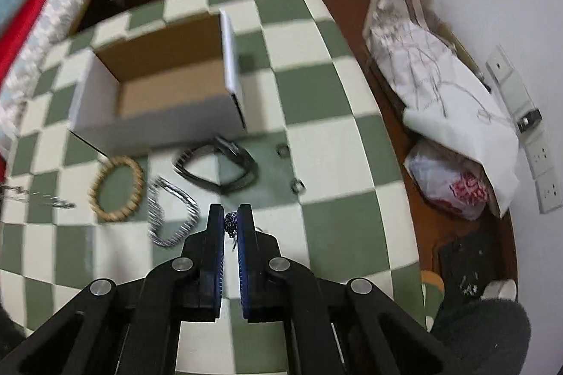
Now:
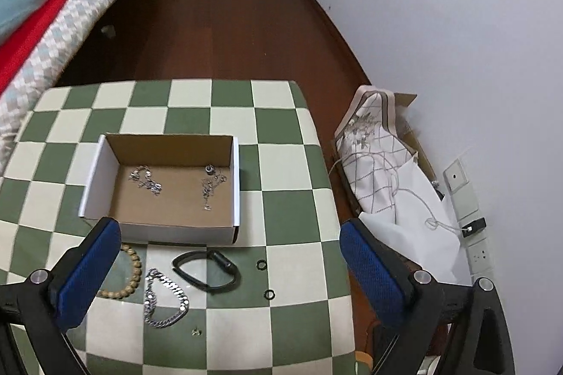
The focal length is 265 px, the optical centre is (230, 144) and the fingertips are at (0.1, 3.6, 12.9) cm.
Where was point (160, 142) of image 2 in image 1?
[149, 41]
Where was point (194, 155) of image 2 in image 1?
[185, 45]
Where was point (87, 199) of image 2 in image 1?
[75, 111]
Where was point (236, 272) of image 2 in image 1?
[247, 159]
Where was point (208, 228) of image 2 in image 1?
[201, 100]
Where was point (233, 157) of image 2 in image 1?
[224, 28]
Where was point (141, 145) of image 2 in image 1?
[131, 51]
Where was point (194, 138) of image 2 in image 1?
[181, 26]
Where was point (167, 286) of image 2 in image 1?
[173, 194]
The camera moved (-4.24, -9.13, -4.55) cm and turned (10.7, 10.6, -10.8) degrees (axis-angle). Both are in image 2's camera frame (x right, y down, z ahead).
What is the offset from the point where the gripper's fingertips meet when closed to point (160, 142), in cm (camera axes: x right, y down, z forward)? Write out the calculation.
In image 1: (149, 41)
Lens distortion: too large to triangulate
Estimated depth ≈ 34.0 cm
Right of the camera = (x − centre x) × depth / focal length = (160 − 230) × 34.0 / 265 = -9.0 cm
Down from the camera = (y − centre y) × depth / focal length = (142 − 144) × 34.0 / 265 = -0.3 cm
Offset = (right, down, depth) − fingertips = (-9.0, -0.3, 34.0) − (0.1, 3.6, 12.9) = (-9.1, -3.9, 21.1) cm
Between the fingers? no
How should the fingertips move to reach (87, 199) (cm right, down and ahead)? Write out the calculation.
In image 1: (75, 111)
Lens distortion: large, but it mostly cancels out here
Corrected for the turn = (75, 111) rotated by (-10.7, -10.6, 10.8) degrees = (10, 123)
Parallax in x = 10 − 87 = -77 px
Pixels from centre = 10 − 230 = -220 px
Depth = (focal length × move right − pixels from centre × move ahead) / parallax = (265 × (-4.24) − (-220) × (-4.55)) / (-77) = (-1123.6 − 1001) / (-77) = -2124.6 / (-77) = 27.6 cm
Right of the camera ≈ -17.0 cm
Down from the camera ≈ 6.6 cm
Offset = (right, down, depth) − fingertips = (-17.0, 6.6, 27.6) − (0.1, 3.6, 12.9) = (-17.1, 3.0, 14.7) cm
Between the fingers? no
